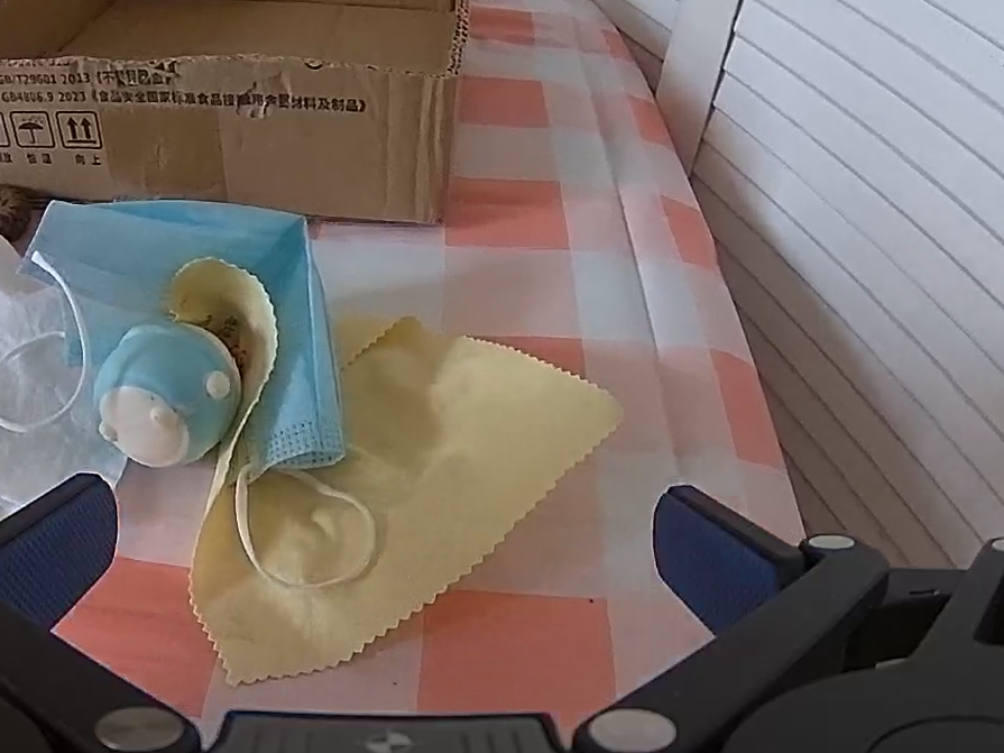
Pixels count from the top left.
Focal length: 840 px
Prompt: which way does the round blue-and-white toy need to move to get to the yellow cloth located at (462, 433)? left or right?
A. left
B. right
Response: B

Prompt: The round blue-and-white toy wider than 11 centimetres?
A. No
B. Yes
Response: A

